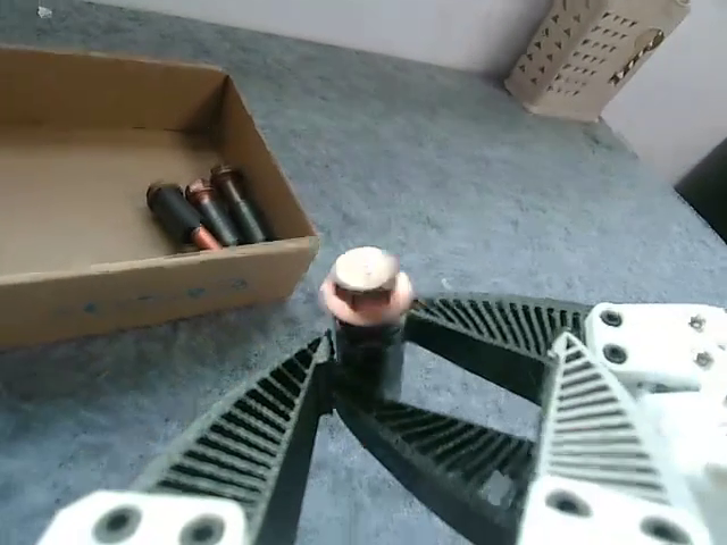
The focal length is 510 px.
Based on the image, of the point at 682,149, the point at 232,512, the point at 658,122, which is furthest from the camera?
the point at 682,149

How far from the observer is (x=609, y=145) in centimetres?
63.1

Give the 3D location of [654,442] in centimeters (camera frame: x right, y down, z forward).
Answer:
(4.8, 2.8, 8.4)

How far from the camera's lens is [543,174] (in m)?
0.52

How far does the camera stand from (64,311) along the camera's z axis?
8.15 inches

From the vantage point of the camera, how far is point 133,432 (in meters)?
0.22

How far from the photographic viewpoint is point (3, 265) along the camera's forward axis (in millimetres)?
242

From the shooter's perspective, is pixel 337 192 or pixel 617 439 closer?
pixel 617 439

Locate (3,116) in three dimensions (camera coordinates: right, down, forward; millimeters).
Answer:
(-197, -85, 280)

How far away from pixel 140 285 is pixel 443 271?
0.684ft

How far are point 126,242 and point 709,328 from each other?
0.26m

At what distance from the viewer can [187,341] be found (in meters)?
0.26

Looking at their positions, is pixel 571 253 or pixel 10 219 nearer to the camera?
pixel 10 219

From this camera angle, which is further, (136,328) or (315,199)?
(315,199)

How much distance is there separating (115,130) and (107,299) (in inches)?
6.03

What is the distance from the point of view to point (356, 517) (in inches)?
9.23

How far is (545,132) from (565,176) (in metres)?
0.08

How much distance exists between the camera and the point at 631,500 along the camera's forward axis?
72 millimetres

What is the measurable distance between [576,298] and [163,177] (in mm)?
313

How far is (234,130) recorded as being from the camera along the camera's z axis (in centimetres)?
31.8

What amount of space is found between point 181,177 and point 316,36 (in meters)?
0.27

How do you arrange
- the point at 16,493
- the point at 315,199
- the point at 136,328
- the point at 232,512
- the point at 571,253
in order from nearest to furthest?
the point at 232,512, the point at 16,493, the point at 136,328, the point at 315,199, the point at 571,253

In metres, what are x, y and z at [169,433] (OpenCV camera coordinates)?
(-0.085, 0.071, 0.226)
